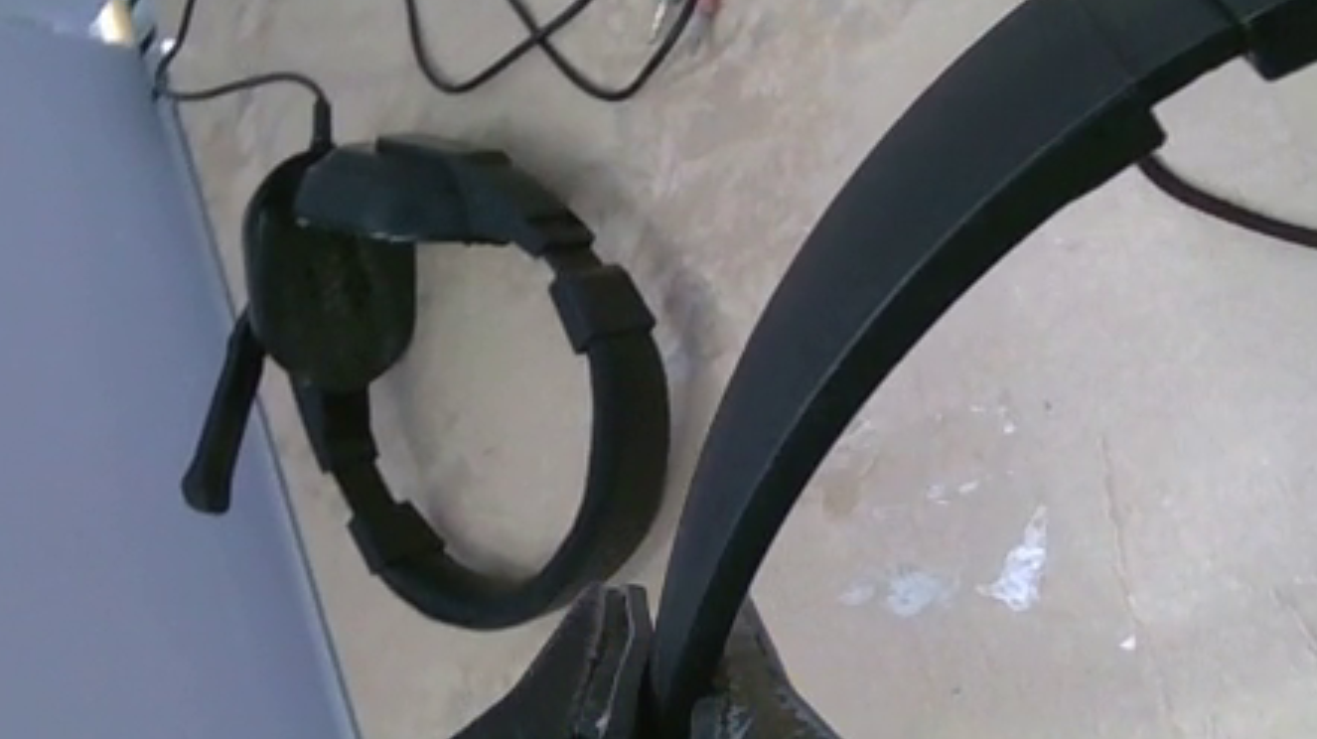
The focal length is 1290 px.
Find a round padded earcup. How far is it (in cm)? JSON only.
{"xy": [329, 278], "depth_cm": 48.0}
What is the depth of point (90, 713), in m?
0.54
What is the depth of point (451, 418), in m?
0.50
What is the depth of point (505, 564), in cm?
48.5
